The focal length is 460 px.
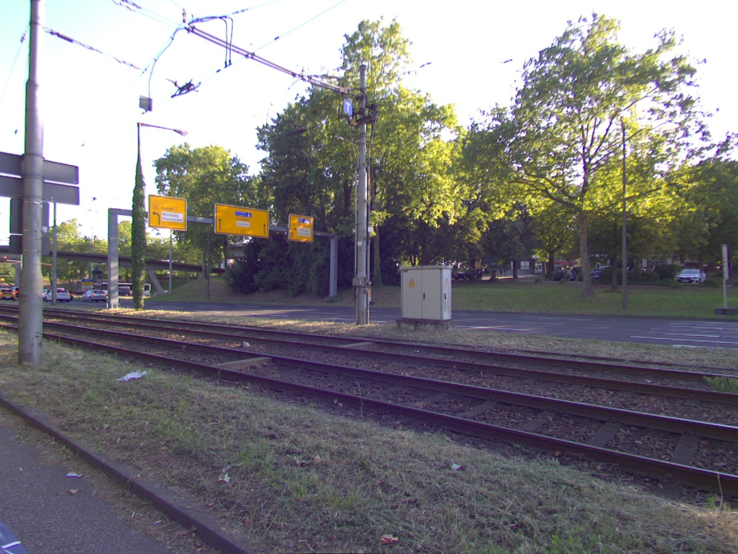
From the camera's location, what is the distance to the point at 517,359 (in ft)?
30.8

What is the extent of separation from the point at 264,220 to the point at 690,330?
85.9ft

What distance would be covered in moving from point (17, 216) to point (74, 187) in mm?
1087

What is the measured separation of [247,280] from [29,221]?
4271cm

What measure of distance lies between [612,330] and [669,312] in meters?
11.0

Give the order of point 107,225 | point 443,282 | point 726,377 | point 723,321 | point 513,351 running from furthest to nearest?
point 107,225
point 723,321
point 443,282
point 513,351
point 726,377

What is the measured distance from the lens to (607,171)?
26592 mm

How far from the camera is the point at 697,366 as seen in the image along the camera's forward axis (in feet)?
27.0

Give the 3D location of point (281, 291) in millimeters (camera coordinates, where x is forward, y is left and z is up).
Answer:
(46609, 9004, -1411)

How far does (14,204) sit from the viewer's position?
7511mm

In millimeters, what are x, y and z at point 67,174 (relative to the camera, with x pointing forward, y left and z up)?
(8192, 5606, 1845)

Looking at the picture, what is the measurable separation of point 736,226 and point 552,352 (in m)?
57.8

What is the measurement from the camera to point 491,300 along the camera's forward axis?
106ft

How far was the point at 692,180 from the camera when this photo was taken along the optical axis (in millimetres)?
25984

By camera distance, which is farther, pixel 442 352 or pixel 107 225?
pixel 107 225

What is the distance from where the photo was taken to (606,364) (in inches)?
333

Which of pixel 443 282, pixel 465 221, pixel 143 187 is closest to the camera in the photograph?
pixel 443 282

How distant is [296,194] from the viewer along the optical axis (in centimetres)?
4471

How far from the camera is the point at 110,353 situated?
10.1 m

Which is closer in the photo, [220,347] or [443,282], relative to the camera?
[220,347]

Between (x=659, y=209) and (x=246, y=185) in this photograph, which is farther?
(x=246, y=185)

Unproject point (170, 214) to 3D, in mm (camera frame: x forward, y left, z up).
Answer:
(28267, 12531, 3794)

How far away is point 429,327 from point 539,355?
3.43m
